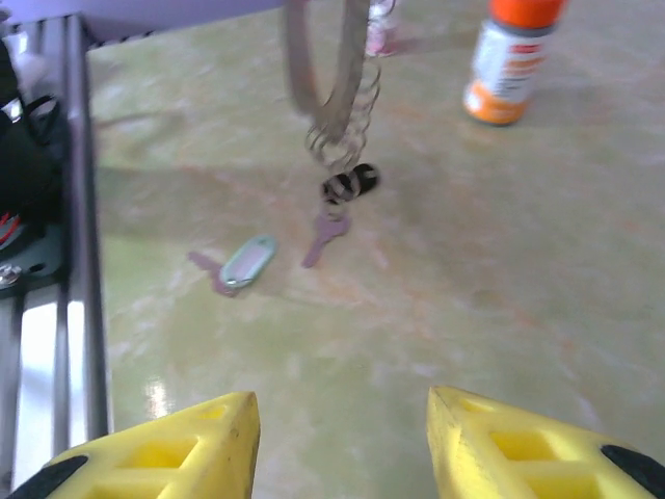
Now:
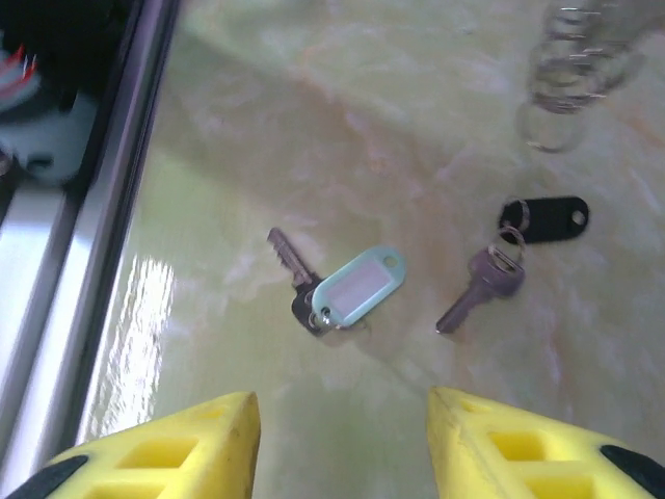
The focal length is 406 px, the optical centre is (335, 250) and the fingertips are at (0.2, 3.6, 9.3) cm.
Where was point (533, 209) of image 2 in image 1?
[339, 180]
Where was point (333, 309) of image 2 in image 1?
[236, 278]
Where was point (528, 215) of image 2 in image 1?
[340, 184]
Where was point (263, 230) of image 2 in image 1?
[183, 255]
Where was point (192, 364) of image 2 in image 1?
[161, 339]
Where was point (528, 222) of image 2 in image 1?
[342, 189]
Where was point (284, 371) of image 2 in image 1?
[218, 322]
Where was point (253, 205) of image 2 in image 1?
[172, 244]
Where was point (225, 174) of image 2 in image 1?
[151, 234]
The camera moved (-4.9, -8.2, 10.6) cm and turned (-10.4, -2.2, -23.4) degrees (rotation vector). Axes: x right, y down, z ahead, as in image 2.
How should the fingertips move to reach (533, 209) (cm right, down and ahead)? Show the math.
In image 1: (339, 180)
Lens distortion: small
Without the rotation = (339, 180) rotated by (10.4, 2.2, 23.4) degrees = (399, 114)
Parallax in x = 399 - 533 = -134 px
Pixels from centre = 399 - 335 = 64 px
Depth = (focal length × move right - pixels from centre × move ahead) / parallax = (406 × (-4.9) - 64 × 10.6) / (-134) = (-1989.4 - 678.4) / (-134) = -2667.8 / (-134) = 19.9 cm
Right of the camera = (x - centre x) × depth / focal length = (533 - 335) × 19.9 / 406 = 9.7 cm
Down from the camera = (y - centre y) × depth / focal length = (209 - 250) × 19.9 / 406 = -2.0 cm
Offset = (right, down, depth) - fingertips = (9.7, -2.0, 19.9) - (0.2, 3.6, 9.3) = (9.5, -5.6, 10.6) cm
Would closing now pinch that exact spot? no
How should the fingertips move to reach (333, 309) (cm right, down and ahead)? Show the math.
In image 1: (236, 278)
Lens distortion: small
Without the rotation = (236, 278) rotated by (10.4, 2.2, 23.4) degrees = (263, 167)
Parallax in y = 167 - 309 = -142 px
Pixels from centre = 167 - 250 = -83 px
Depth = (focal length × move down - pixels from centre × move ahead) / parallax = (406 × (-8.2) - (-83) × 10.6) / (-142) = (-3329.2 - (-879.8)) / (-142) = -2449.4 / (-142) = 17.2 cm
Right of the camera = (x - centre x) × depth / focal length = (333 - 335) × 17.2 / 406 = -0.1 cm
Down from the camera = (y - centre y) × depth / focal length = (309 - 250) × 17.2 / 406 = 2.5 cm
Offset = (right, down, depth) - fingertips = (-0.1, 2.5, 17.2) - (0.2, 3.6, 9.3) = (-0.3, -1.1, 7.9) cm
Would closing now pinch that exact spot? no
